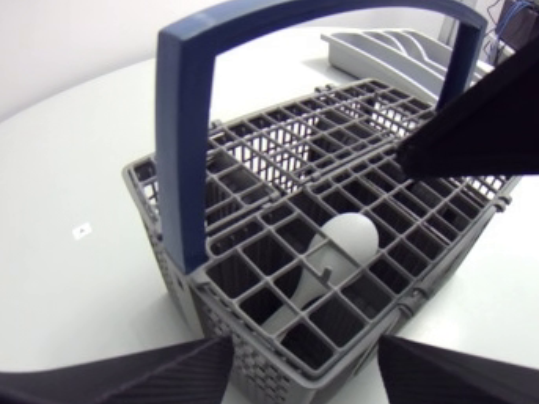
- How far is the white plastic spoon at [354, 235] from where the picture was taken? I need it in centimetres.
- The range from the camera to the white plastic spoon at [354, 235] is 15.2 cm.
